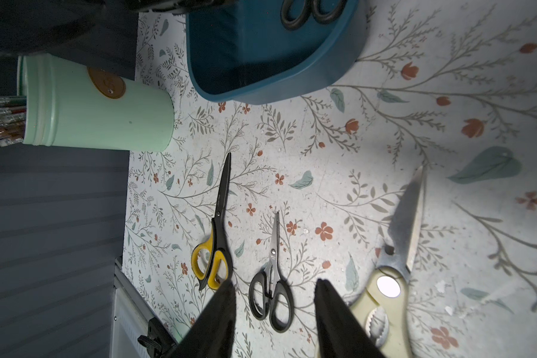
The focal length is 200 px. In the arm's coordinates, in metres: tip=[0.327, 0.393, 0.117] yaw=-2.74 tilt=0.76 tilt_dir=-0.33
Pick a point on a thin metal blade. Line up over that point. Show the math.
Thin metal blade: at (404, 226)
Where the gripper would land: (345, 238)
Offset right in the image ≈ 0.046 m
Offset up in the image ≈ 0.018 m
Image right, in the arm's axes = (cos(yaw), sin(yaw)) = (cos(-2.74), sin(-2.74)) = (-0.920, -0.391)
Image up, in the arm's axes = (-sin(yaw), cos(yaw)) = (0.391, -0.920)
Move = offset right · image right + offset up · image up = 0.046 · (-0.920, -0.391) + 0.018 · (0.391, -0.920) = (-0.035, -0.035) m
Target = tip + move = (0.327, 0.393) + (-0.035, -0.035) = (0.292, 0.358) m
Distance to move = √((-0.035)² + (-0.035)²) = 0.049 m
Lined up already (within 0.02 m)? 0.049 ≥ 0.02, so no
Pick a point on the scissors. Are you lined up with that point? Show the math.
Scissors: at (275, 286)
Where the gripper would land: (345, 238)
Offset right in the image ≈ -0.075 m
Offset up in the image ≈ -0.062 m
Image right, in the arm's axes = (cos(yaw), sin(yaw)) = (cos(-2.74), sin(-2.74)) = (-0.920, -0.391)
Image up, in the arm's axes = (-sin(yaw), cos(yaw)) = (0.391, -0.920)
Move = offset right · image right + offset up · image up = -0.075 · (-0.920, -0.391) + (-0.062) · (0.391, -0.920) = (0.045, 0.086) m
Target = tip + move = (0.327, 0.393) + (0.045, 0.086) = (0.372, 0.479) m
Distance to move = √(0.045² + 0.086²) = 0.097 m
Lined up (within 0.02 m)? 0.097 ≥ 0.02, so no
